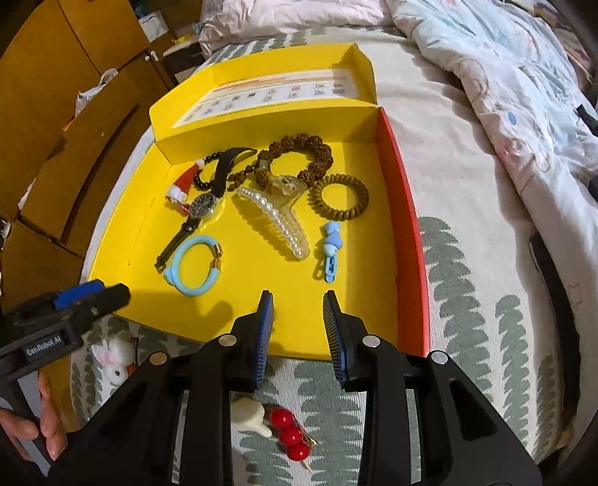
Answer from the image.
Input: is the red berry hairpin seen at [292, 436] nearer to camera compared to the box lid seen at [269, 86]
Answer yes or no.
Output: Yes.
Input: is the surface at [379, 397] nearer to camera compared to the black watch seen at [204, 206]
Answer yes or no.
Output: Yes.
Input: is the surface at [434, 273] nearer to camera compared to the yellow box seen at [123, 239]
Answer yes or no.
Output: Yes.
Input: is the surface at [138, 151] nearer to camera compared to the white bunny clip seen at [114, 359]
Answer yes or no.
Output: No.
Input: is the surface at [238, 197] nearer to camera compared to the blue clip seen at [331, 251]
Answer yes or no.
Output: No.
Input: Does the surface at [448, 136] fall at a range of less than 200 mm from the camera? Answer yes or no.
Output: No.
